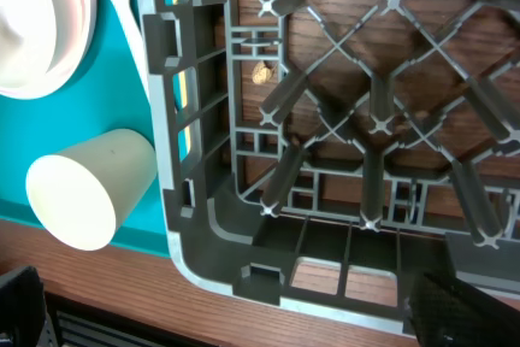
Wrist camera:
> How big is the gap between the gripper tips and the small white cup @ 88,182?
Measured at the fingertips, my distance to the small white cup @ 88,182 is 19 centimeters.
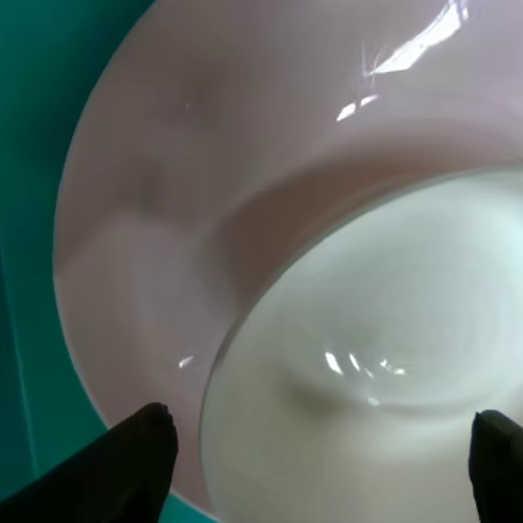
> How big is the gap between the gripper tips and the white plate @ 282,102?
Measured at the fingertips, my distance to the white plate @ 282,102 is 8 centimeters.
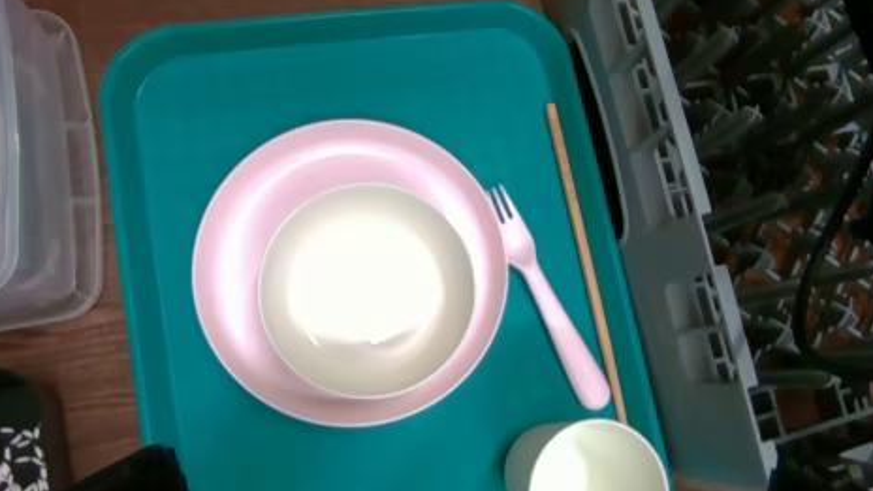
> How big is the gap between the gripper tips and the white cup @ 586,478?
Measured at the fingertips, my distance to the white cup @ 586,478 is 30 centimeters.
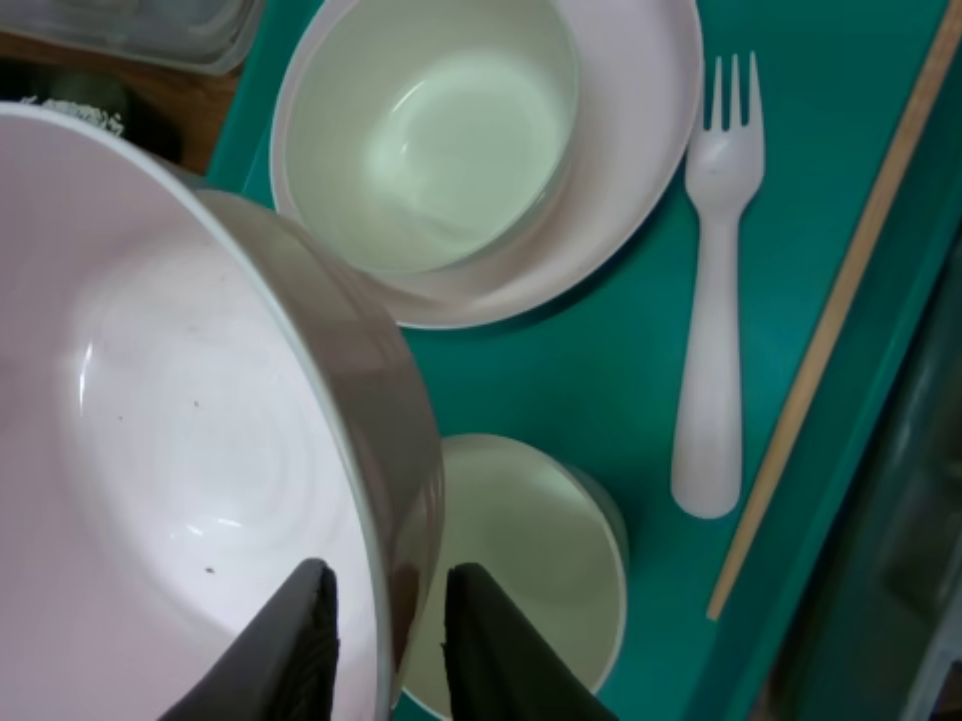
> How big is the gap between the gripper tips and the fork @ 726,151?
Measured at the fingertips, my distance to the fork @ 726,151 is 21 centimeters.
